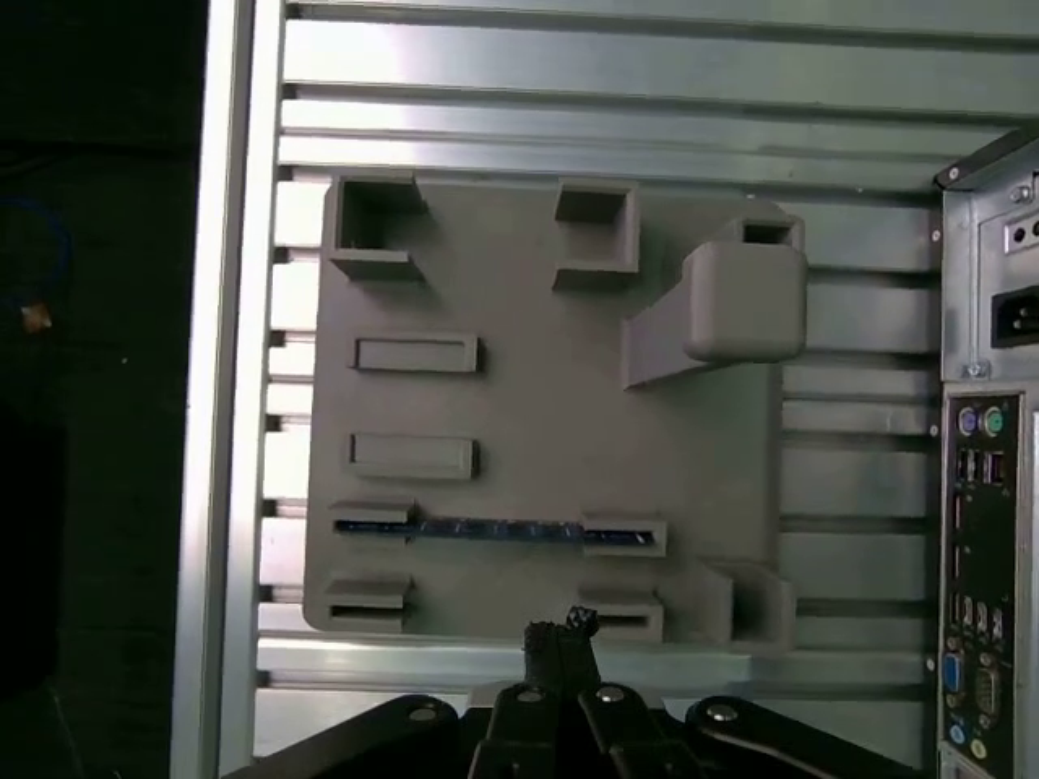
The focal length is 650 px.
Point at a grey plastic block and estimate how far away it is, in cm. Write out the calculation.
Location: (427, 352)
Endpoints: (351, 350), (478, 353)
Span in the image = √((478 − 351)² + (353 − 350)²) = 127 px
True span ≈ 5.6 cm
Distance from the camera = focal length × true span ÷ span in the image = 650 × 5.6 ÷ 127 = 28.7 cm
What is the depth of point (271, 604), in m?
0.299
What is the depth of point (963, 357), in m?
0.297
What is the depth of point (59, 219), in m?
1.129
